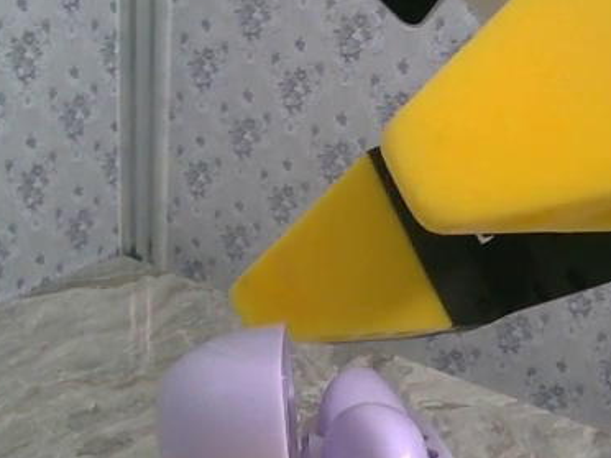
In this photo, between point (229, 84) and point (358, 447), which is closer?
point (358, 447)

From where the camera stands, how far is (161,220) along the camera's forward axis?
2.802 ft

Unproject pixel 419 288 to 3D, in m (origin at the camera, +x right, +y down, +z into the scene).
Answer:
(0.029, 0.015, 0.159)

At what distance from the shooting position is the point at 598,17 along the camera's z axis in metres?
0.065

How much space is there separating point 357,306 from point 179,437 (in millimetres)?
104

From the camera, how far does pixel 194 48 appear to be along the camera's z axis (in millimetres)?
767

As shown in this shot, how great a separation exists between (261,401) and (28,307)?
66.1cm

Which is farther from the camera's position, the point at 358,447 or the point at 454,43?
the point at 454,43

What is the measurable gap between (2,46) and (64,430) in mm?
360

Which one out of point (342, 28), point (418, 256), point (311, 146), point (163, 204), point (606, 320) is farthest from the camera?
point (163, 204)

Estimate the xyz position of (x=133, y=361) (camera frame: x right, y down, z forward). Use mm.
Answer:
(-156, 123, 599)

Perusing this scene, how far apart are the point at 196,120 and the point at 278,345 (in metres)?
0.741

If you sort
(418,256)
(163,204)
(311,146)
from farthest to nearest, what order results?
(163,204) → (311,146) → (418,256)

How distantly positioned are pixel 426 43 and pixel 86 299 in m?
0.437

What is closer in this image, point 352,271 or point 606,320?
point 352,271

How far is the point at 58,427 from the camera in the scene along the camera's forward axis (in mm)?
506

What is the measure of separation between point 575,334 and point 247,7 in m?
0.492

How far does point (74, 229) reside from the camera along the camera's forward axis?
2.545 ft

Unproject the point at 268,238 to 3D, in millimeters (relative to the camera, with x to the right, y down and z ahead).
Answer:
(-43, 13, 793)

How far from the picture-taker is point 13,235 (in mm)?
700

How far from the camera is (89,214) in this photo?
791 millimetres

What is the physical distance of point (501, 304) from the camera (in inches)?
6.03

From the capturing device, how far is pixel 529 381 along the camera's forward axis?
67.5cm
